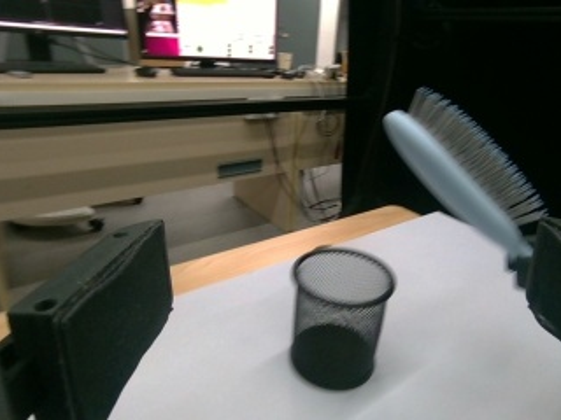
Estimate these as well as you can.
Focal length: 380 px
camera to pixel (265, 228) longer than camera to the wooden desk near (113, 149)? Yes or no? yes
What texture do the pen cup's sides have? The sides have a fine mesh texture.
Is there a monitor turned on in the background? Yes, a monitor in the background is turned on.
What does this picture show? A gripper holds a light blue hairbrush near a black cup on a white-covered table, with desks and computer monitors in the background.
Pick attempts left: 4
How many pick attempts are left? There are 4 pick attempts left.
